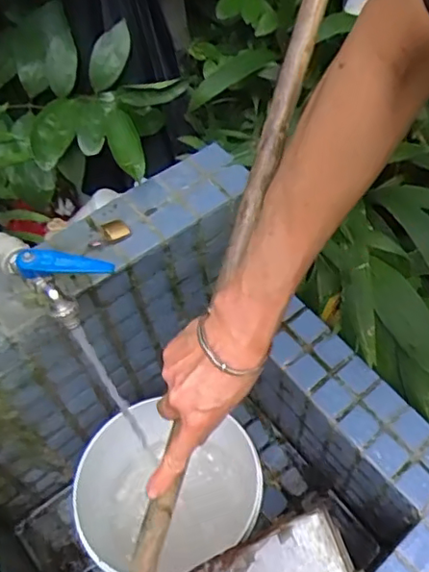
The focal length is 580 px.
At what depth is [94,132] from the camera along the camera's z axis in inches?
27.79

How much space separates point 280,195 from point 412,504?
48.8cm

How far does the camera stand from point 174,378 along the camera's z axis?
0.454 metres

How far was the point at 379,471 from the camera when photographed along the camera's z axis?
2.368 feet

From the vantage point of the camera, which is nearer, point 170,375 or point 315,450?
point 170,375

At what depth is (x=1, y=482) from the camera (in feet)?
2.768

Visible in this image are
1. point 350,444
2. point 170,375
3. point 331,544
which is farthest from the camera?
point 350,444

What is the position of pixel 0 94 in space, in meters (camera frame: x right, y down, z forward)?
(-0.275, -0.250, 0.787)

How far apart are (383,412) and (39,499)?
22.12 inches

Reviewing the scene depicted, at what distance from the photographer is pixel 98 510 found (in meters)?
0.909

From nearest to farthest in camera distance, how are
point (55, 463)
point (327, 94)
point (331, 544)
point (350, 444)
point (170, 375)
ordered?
point (327, 94)
point (170, 375)
point (331, 544)
point (350, 444)
point (55, 463)

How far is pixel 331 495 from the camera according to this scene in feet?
3.117

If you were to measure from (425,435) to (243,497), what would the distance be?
0.325m

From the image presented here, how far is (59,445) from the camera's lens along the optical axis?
0.877 metres

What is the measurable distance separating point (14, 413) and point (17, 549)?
29.9cm

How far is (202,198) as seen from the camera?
0.717 meters

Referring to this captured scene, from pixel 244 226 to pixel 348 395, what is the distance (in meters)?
0.385

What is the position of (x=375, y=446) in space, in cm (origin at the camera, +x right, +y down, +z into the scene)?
(20.9, 20.7, 73.1)

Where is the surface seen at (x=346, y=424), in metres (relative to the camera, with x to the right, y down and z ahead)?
(0.176, 0.183, 0.751)

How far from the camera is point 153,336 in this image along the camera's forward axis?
831mm

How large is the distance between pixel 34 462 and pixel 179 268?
361 mm

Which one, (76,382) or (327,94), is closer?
(327,94)

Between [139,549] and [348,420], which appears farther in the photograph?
[348,420]
